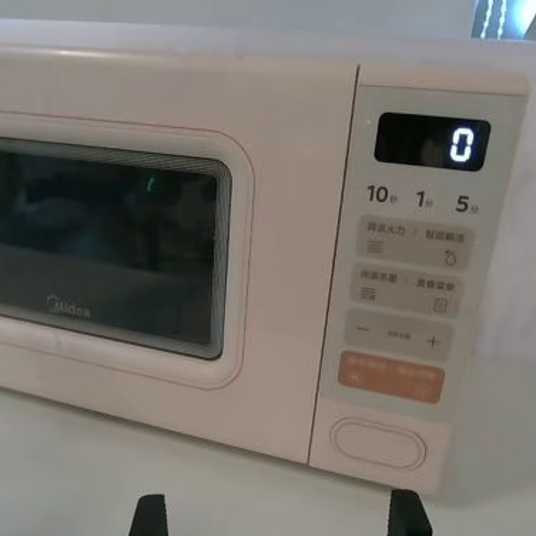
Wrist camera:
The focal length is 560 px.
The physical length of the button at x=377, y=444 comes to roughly 5.7 centimetres.
